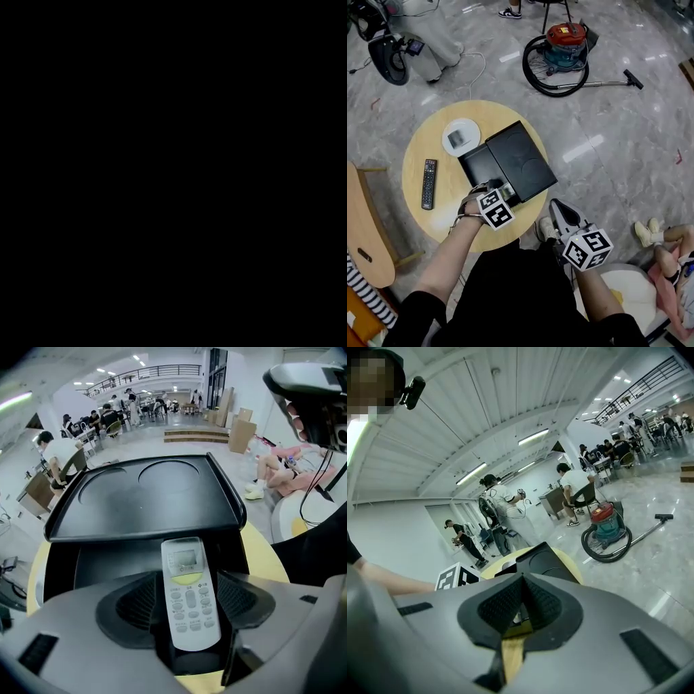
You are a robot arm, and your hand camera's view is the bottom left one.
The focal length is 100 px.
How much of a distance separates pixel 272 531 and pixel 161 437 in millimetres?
3418

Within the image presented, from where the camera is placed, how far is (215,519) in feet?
0.30

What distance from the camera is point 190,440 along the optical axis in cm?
226.0

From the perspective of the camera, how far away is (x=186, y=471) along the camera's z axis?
13.5 centimetres

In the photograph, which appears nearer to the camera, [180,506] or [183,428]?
[180,506]

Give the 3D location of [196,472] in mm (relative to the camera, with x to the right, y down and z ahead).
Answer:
(31, -67, 132)

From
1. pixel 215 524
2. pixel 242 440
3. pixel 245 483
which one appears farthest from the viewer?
pixel 242 440

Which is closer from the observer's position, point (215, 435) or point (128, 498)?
point (128, 498)

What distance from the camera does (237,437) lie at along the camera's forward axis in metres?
1.68

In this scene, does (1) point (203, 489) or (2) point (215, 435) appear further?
(2) point (215, 435)

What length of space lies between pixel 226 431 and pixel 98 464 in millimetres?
3710

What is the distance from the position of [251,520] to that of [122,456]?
2.80 m

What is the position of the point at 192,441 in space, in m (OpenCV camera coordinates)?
(0.434, -2.084, 2.284)

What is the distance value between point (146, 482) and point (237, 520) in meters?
0.12

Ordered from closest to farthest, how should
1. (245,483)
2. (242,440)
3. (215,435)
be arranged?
(245,483), (242,440), (215,435)

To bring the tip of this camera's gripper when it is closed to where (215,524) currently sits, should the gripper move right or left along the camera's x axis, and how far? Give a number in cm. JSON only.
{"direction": "right", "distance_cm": 1.9}

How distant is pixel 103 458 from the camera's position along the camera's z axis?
2210mm

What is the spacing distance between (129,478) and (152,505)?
0.193ft

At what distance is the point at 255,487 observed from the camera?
42.95 inches

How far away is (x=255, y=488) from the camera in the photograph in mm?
1090

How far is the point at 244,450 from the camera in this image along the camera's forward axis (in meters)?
1.85

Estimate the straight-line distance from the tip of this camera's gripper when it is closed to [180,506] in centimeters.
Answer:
7.2

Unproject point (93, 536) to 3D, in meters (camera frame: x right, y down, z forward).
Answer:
(-0.081, 0.015, 0.091)

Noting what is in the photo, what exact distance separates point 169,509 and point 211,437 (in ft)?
10.60

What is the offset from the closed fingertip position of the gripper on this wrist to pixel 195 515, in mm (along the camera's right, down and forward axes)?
(0, -61, -6)

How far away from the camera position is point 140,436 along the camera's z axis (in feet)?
8.47
